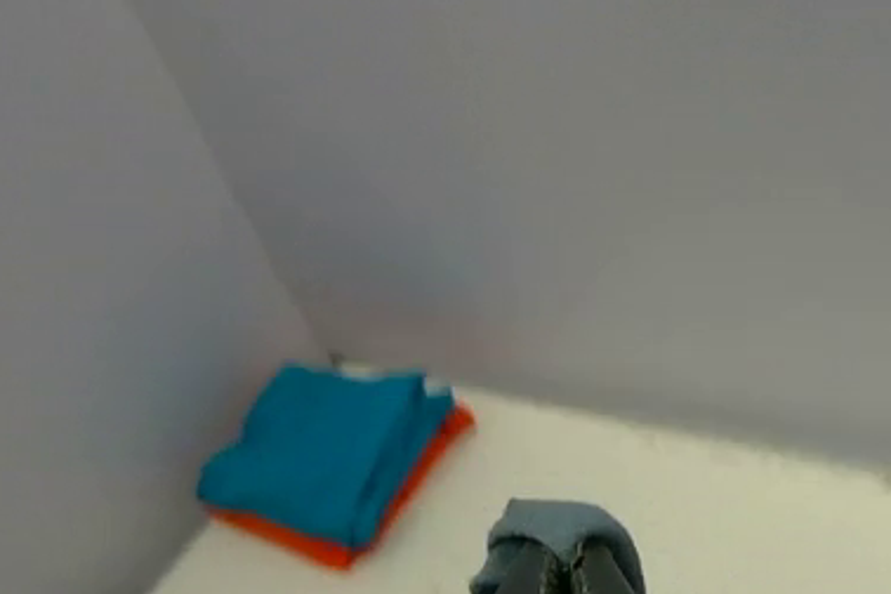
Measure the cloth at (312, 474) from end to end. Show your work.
Real span: about 21.2 cm
Opposite edges: (262, 536), (393, 375)
Span in pixels = sqrt((393 - 262)^2 + (536 - 375)^2) = 208 px
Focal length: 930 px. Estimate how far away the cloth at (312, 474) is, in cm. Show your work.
Depth = focal length * real span / span in pixels = 930 * 21.2 / 208 = 94.8 cm
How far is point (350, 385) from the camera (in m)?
1.00
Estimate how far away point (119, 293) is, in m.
0.91
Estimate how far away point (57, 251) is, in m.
0.85
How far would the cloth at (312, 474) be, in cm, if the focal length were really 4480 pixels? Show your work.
Depth = focal length * real span / span in pixels = 4480 * 21.2 / 208 = 456.6 cm
